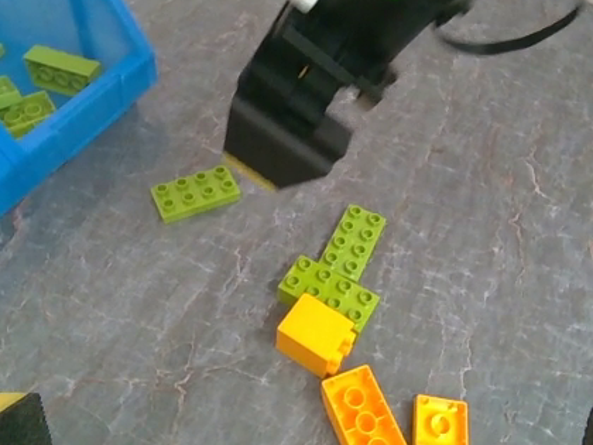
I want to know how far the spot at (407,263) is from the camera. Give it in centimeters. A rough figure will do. 42 cm or so.
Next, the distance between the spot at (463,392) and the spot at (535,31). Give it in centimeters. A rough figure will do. ~45 cm
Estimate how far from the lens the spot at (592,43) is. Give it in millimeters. 616 mm.
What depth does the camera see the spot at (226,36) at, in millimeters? It's 573 mm away.
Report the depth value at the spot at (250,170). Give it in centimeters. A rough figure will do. The camera is 29 cm from the spot at (250,170).
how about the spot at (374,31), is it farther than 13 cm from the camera yes
